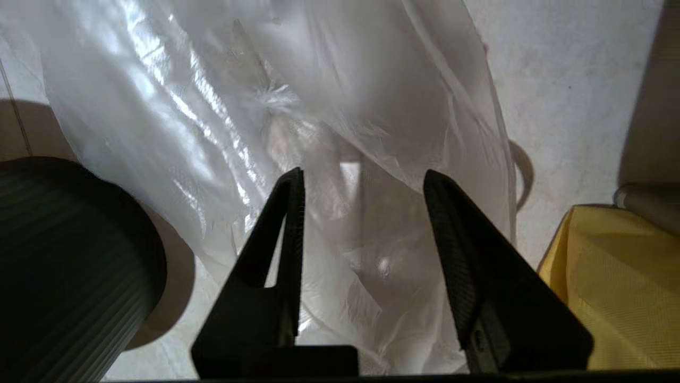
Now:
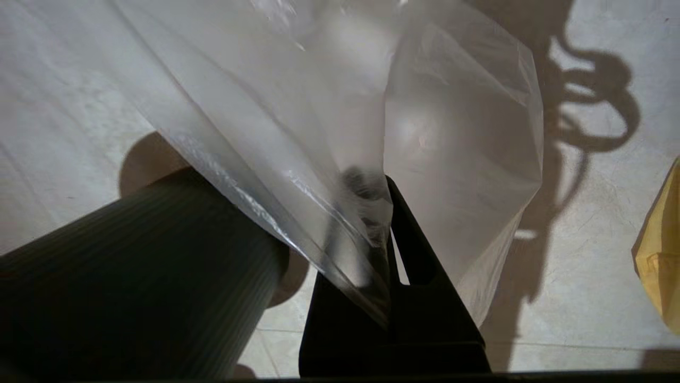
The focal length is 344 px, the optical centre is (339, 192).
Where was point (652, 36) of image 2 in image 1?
[559, 99]
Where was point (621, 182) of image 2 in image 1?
[521, 231]
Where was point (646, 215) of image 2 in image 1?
[537, 265]
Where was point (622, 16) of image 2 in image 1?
[538, 75]
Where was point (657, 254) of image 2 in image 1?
hidden
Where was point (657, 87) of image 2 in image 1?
[559, 146]
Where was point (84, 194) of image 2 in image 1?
out of view
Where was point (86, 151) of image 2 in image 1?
out of view
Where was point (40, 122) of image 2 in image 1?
out of view
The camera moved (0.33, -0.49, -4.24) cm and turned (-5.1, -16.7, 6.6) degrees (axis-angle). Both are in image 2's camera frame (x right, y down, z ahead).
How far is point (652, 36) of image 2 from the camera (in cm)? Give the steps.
Match in image 1: (559, 99)
Lens distortion: small
With the camera's turn undone = (559, 99) rotated by (5.1, 16.7, -6.6) degrees = (732, -8)
Disparity in x = 732 - 652 = 80 px
Pixels from centre = 732 - 339 = 393 px
Depth = (focal length * move right - pixels from centre * move ahead) / disparity = (344 * 0.33 - 393 * (-4.24)) / 80 = (113.52 - (-1666.32)) / 80 = 1779.84 / 80 = 22.2 cm
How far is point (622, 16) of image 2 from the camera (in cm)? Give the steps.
Match in image 1: (538, 75)
Lens distortion: small
With the camera's turn undone = (538, 75) rotated by (5.1, 16.7, -6.6) degrees = (695, -33)
Disparity in x = 695 - 622 = 73 px
Pixels from centre = 695 - 339 = 356 px
Depth = (focal length * move right - pixels from centre * move ahead) / disparity = (344 * 0.33 - 356 * (-4.24)) / 73 = (113.52 - (-1509.44)) / 73 = 1622.96 / 73 = 22.2 cm
